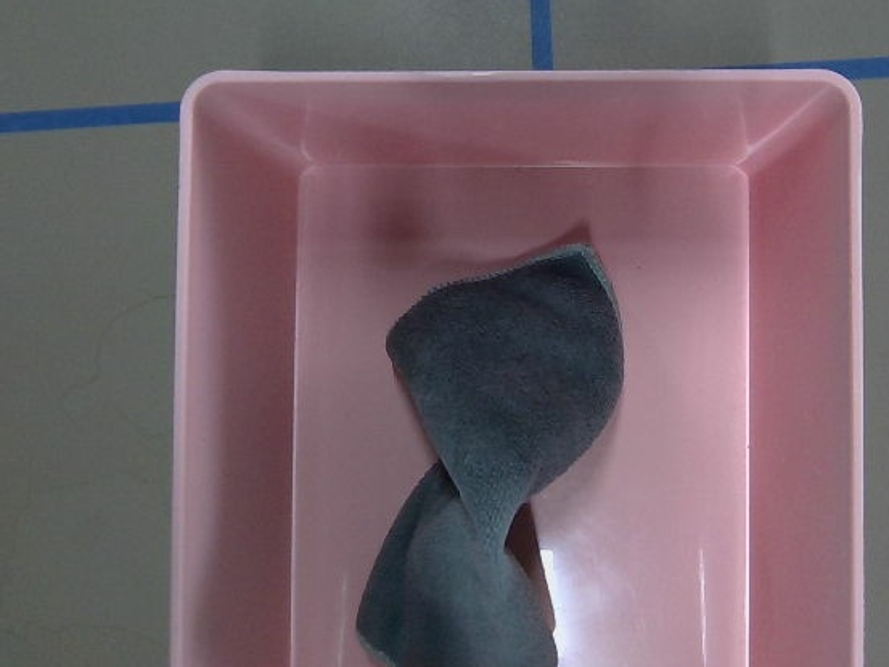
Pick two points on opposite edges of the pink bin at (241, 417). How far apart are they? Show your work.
Physical size: about 24.7 cm
Opposite edges: (176, 388), (860, 388)
Size in the image = 860 - 176 = 684 px
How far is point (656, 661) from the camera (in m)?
0.362
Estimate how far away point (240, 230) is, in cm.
31.1
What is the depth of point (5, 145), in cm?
37.9
